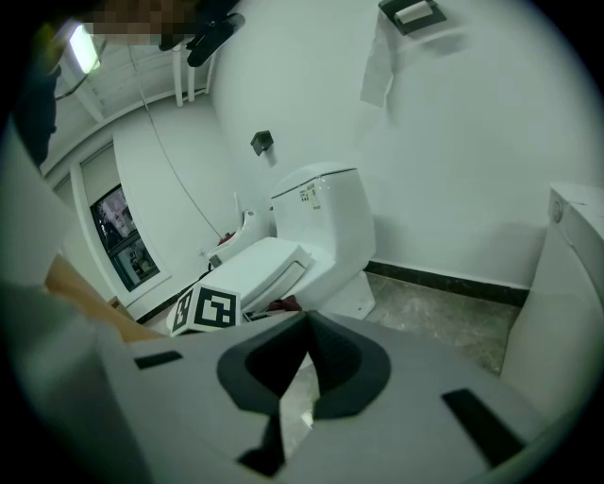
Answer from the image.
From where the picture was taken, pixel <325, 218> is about 0.38 m away.
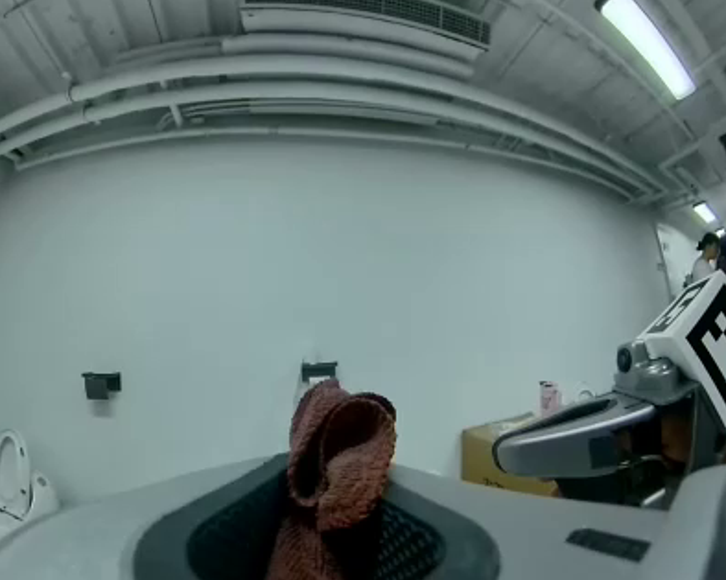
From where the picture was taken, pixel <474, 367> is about 1.61 m away.
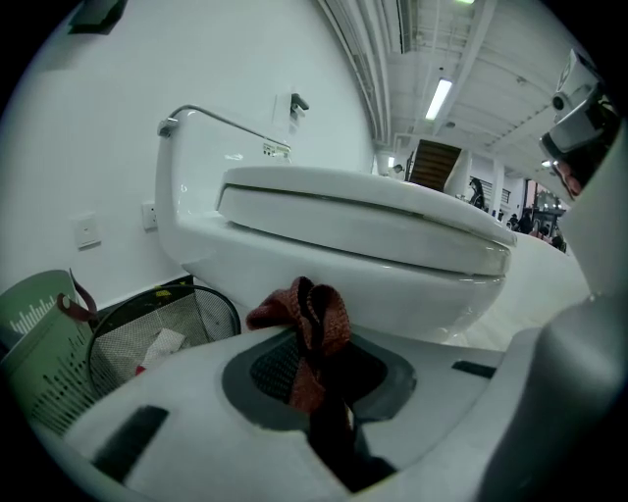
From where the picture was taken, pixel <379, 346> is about 0.07 m away.
